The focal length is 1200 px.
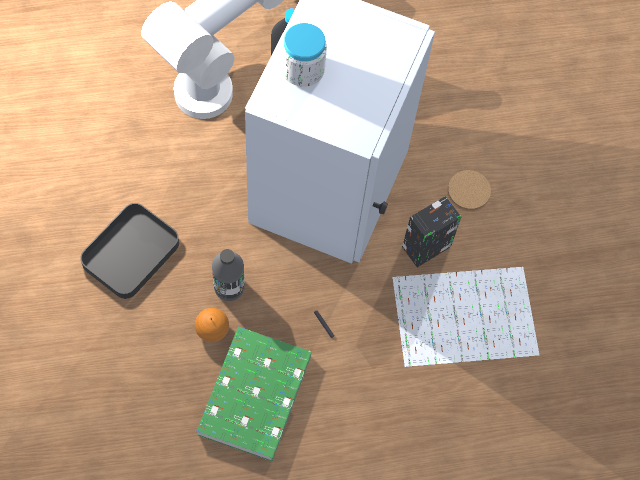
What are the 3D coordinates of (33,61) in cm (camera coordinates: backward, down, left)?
(-286.7, -42.6, 68.3)

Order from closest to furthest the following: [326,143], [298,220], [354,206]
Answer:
1. [326,143]
2. [354,206]
3. [298,220]

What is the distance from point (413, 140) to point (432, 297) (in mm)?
396

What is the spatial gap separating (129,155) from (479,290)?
0.86 meters

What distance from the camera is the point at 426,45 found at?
2341 mm

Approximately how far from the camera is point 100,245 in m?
2.68

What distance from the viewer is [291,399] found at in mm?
2520

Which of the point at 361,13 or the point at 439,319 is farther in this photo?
the point at 439,319

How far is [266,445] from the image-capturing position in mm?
2478

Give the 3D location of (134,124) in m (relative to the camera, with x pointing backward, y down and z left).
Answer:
(-2.809, -0.270, 0.433)

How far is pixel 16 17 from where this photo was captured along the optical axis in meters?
2.92

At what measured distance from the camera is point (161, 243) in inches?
105.73

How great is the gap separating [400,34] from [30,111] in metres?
0.96

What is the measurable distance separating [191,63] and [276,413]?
762mm

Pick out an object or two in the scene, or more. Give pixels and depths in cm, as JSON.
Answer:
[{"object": "coaster", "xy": [469, 189], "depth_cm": 277.2}]

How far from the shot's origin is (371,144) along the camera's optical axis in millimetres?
2247

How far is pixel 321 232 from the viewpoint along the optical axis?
2.61 meters
